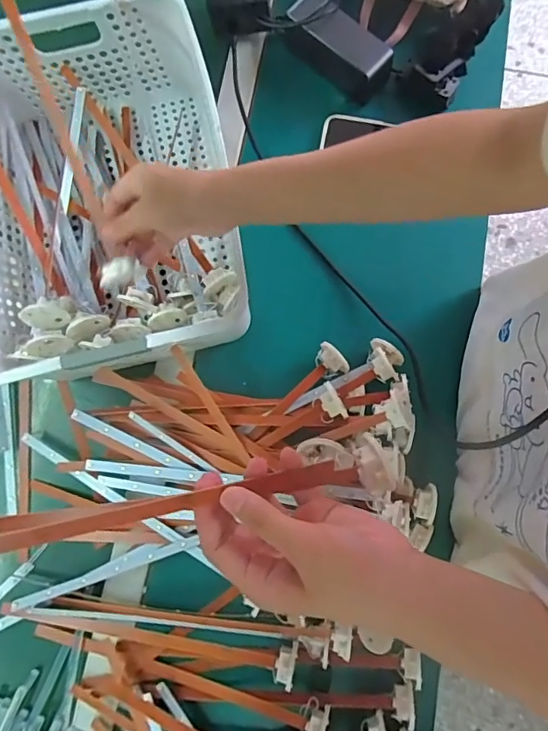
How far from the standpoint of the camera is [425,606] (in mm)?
269

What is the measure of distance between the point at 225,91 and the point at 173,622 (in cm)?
59.2

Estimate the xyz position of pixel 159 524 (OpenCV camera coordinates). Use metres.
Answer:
(-0.110, 0.153, 0.501)

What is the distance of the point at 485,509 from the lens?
0.369m

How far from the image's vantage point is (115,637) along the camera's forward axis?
500mm

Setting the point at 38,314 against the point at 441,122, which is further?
the point at 38,314

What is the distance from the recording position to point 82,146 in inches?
22.05

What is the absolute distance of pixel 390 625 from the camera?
26.2cm

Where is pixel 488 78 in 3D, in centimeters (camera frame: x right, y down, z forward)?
(26.8, -35.9, 54.7)

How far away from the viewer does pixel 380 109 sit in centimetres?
54.0

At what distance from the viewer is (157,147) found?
0.563 meters

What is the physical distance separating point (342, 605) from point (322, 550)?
0.030 meters

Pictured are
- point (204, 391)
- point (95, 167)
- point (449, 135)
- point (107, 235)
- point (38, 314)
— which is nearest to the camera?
point (449, 135)

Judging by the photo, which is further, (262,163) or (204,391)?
(204,391)

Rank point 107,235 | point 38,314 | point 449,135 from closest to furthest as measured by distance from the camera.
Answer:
1. point 449,135
2. point 107,235
3. point 38,314

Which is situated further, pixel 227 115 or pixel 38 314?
pixel 227 115

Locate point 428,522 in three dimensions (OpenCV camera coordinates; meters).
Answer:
(0.148, 0.146, 0.455)

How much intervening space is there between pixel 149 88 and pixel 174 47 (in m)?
0.066

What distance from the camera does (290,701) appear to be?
472mm

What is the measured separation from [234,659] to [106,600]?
0.136 metres

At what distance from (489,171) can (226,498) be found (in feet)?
0.846

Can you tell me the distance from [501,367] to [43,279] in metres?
0.435

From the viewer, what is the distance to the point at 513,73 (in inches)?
50.92
